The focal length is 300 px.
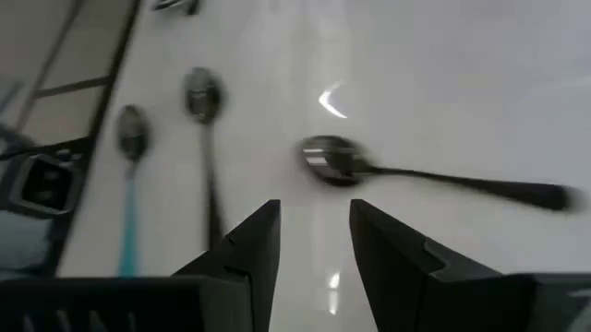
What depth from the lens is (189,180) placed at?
253 mm

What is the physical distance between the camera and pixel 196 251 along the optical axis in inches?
8.79

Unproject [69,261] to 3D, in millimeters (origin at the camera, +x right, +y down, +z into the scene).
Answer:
(-190, 81, 249)

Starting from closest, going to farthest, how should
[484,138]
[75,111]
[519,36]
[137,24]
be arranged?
[484,138] → [519,36] → [75,111] → [137,24]

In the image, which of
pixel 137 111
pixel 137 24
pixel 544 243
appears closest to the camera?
pixel 544 243

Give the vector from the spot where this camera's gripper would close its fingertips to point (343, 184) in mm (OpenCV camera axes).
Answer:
(23, -5, 106)

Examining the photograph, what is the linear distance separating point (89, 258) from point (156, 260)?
0.066m

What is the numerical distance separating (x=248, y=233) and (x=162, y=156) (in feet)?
0.740

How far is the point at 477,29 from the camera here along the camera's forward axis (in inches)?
9.55

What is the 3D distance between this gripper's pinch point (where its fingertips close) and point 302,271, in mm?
102

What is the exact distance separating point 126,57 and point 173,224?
9.37 inches

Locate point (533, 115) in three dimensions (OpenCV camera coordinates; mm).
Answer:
(161, -34, 201)

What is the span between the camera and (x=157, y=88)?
0.316m

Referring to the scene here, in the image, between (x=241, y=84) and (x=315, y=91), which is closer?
(x=315, y=91)

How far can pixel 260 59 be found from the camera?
0.294 metres

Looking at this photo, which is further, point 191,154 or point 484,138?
point 191,154

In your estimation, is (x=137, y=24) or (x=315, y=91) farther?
(x=137, y=24)

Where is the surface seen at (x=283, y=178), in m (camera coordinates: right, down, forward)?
(-0.009, 0.010, 0.230)

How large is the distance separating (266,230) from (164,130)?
243 mm

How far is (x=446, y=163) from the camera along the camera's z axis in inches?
7.97

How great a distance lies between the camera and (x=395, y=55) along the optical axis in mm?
253

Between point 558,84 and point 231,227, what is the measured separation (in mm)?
252

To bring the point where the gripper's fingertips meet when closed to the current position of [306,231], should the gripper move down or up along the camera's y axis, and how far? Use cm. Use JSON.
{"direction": "down", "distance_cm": 2.7}

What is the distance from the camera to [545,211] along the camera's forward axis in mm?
176

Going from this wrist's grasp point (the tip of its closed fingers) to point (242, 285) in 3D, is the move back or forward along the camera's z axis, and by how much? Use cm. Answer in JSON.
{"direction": "back", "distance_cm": 5.6}

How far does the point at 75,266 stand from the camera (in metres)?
0.245

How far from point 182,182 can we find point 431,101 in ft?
0.689
